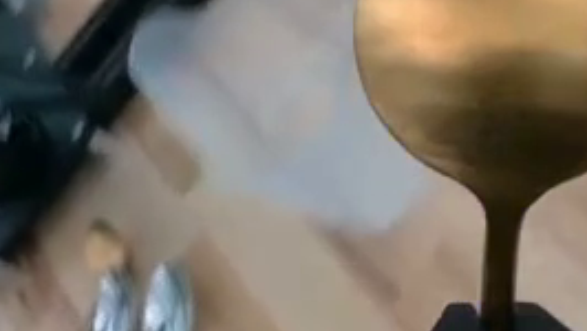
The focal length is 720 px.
Query: So how far away from us is the round bowl located at (513, 16) in this picture? Answer in meters.
Result: 0.089
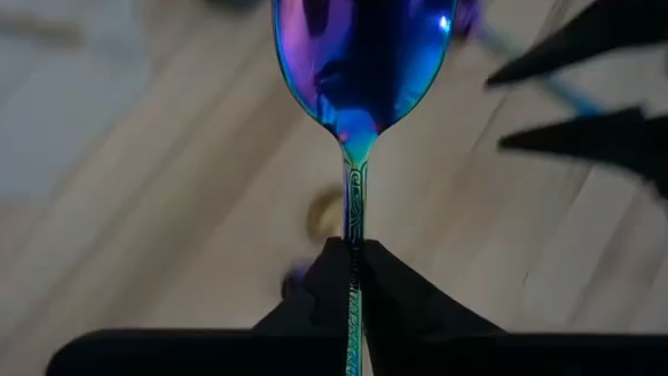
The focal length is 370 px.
Query: So how far away from us is the iridescent spoon located at (360, 68) in this picture? Answer in meters.
Result: 0.101
